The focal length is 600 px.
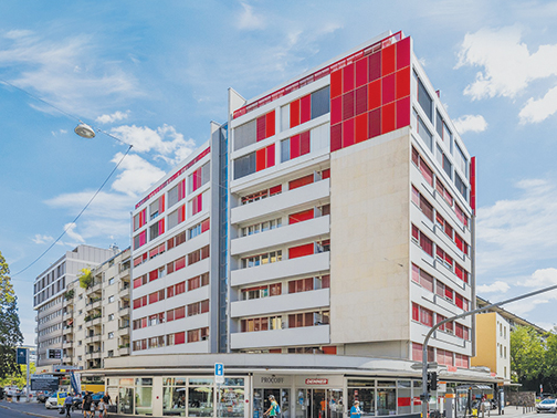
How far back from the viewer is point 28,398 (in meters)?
66.3

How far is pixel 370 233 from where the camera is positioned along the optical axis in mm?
40080

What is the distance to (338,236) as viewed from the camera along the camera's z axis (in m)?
41.5

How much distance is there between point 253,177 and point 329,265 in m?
10.2

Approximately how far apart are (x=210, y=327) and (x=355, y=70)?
946 inches

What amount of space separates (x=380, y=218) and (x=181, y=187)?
2588 cm

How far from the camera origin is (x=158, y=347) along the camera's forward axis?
60.7 meters

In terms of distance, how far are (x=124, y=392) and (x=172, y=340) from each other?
66.1 feet

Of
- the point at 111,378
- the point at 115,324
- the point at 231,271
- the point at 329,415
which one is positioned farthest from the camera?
the point at 115,324

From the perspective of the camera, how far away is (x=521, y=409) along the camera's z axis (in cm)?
6777

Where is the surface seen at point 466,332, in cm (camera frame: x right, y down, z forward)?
(1789, 1169, 5712)

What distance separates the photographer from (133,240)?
239 ft

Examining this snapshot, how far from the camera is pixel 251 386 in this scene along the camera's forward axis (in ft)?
104

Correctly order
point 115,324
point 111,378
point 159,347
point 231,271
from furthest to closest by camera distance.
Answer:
1. point 115,324
2. point 159,347
3. point 231,271
4. point 111,378

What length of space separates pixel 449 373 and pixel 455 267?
572 inches

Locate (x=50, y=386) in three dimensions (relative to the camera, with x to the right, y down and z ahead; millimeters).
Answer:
(-26022, 20216, 67943)

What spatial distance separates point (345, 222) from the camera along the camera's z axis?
4126 cm

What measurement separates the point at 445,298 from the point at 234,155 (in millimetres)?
20697

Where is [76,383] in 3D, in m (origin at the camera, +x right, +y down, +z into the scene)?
(-16.96, 14.63, 50.13)

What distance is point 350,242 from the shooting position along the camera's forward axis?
40792mm

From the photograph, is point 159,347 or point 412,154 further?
point 159,347

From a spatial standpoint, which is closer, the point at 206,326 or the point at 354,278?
the point at 354,278
